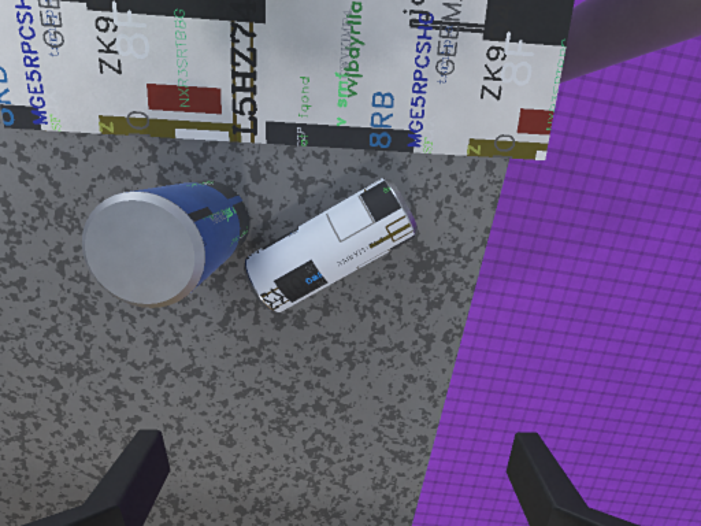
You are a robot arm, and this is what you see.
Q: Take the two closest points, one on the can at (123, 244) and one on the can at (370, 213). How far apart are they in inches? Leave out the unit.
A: 0.4
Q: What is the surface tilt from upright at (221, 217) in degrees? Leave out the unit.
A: 0
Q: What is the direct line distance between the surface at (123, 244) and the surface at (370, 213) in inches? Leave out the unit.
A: 6.2
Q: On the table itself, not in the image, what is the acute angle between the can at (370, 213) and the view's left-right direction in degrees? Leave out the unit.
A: 30
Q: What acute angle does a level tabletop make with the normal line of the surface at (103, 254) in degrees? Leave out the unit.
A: 90
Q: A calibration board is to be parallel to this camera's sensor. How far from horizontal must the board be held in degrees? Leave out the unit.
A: 15
